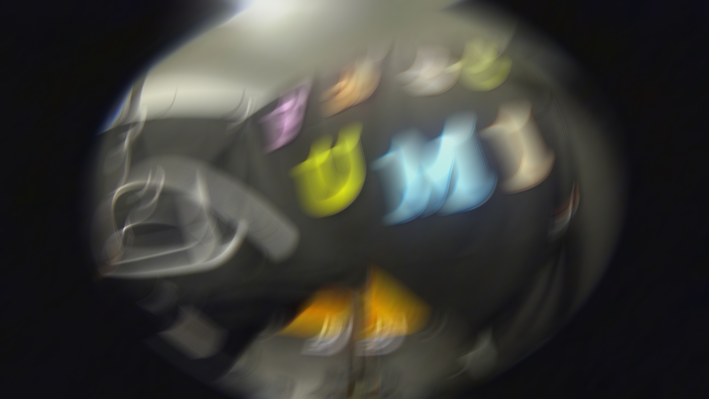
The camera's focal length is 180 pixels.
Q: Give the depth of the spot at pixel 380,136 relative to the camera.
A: 66.8 centimetres.
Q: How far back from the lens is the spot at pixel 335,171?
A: 75.3 centimetres.
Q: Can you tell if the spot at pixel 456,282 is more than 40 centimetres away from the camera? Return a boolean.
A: True
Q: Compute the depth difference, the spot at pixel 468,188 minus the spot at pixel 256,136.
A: -45.3 centimetres.
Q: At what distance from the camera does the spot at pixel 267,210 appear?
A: 88.4 centimetres.
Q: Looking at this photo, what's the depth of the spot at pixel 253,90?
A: 166.8 centimetres.
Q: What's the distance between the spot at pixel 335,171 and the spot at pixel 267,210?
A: 46.2 centimetres.
